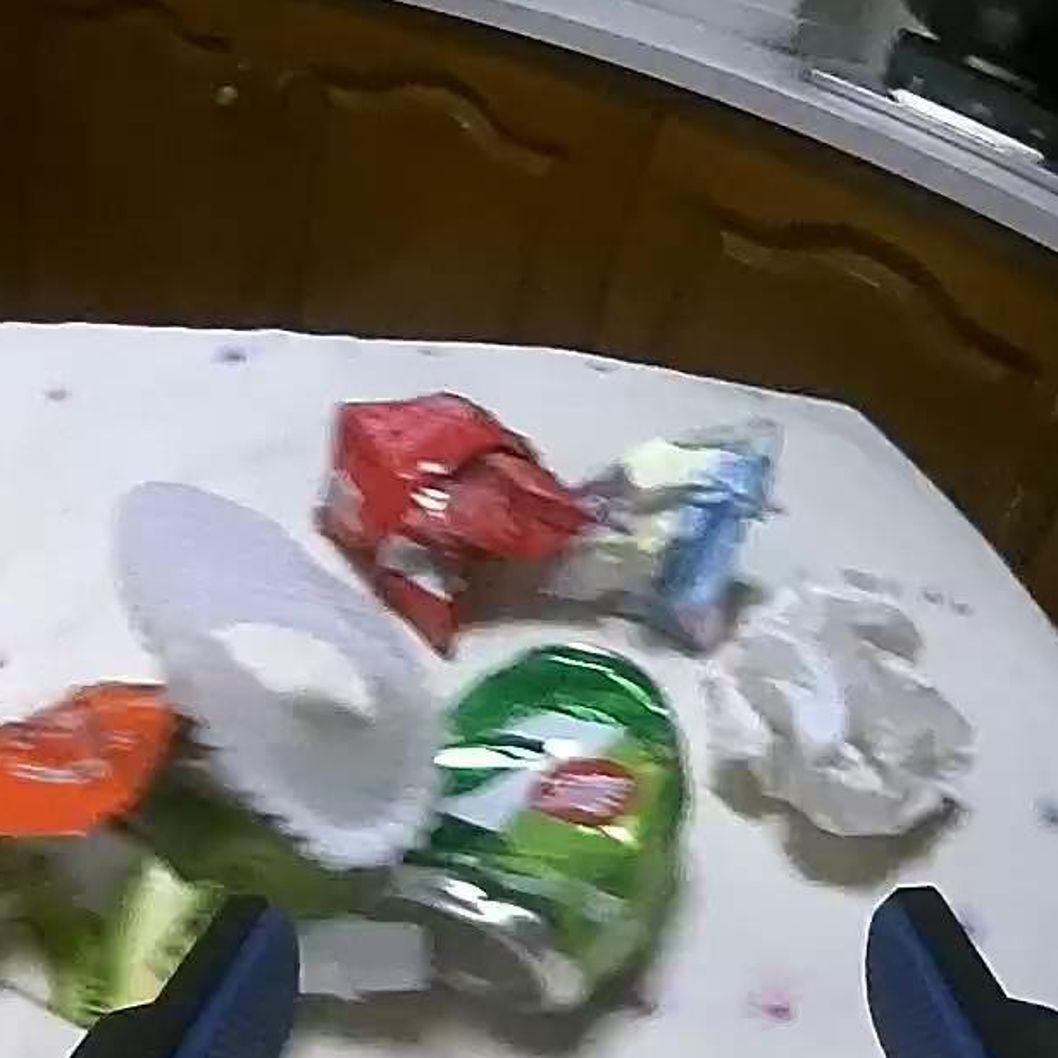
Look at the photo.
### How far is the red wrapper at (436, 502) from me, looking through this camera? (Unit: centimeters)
~32.0 cm

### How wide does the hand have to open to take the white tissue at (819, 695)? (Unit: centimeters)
~8.1 cm

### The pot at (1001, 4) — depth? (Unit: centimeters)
~83.2 cm

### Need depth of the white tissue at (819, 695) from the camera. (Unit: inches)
~11.2 in

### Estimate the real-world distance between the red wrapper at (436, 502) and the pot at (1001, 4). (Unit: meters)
~0.887 m

